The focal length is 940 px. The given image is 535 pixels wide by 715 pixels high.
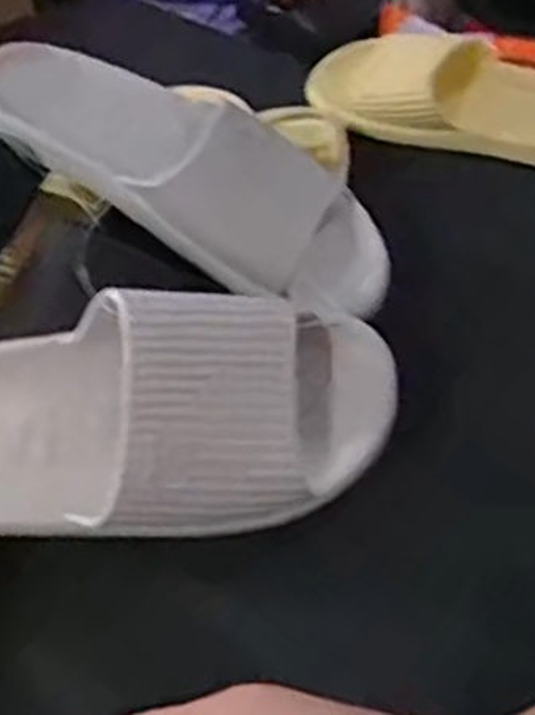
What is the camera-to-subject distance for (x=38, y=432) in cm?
46.8

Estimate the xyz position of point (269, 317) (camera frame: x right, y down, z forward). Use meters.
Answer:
(0.001, -0.020, 0.459)

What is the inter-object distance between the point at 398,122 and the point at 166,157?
0.29 metres

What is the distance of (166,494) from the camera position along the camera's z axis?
434 mm

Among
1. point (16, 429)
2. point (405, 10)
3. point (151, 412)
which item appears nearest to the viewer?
point (151, 412)

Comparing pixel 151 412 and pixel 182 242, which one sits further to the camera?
pixel 182 242

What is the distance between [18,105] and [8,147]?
0.03m

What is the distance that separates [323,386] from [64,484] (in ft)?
0.45

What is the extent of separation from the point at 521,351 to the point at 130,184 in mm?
273

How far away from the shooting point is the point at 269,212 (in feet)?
1.75

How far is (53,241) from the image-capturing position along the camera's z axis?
49.6cm

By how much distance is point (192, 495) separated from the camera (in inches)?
17.29

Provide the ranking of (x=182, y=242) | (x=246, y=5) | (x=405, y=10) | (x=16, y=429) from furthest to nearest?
(x=246, y=5) > (x=405, y=10) > (x=182, y=242) > (x=16, y=429)

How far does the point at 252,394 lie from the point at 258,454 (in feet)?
0.09

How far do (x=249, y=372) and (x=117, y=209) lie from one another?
0.545 ft

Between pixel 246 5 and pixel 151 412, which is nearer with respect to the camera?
pixel 151 412

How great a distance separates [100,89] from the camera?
0.58 meters

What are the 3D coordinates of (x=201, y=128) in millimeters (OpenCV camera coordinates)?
(-39, -135, 547)

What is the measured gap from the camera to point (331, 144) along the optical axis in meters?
0.70

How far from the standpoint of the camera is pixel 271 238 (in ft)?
1.74

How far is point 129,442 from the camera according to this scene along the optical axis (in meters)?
0.42

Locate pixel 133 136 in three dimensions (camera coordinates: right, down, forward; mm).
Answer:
(-79, -131, 547)

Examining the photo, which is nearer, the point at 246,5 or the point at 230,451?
the point at 230,451
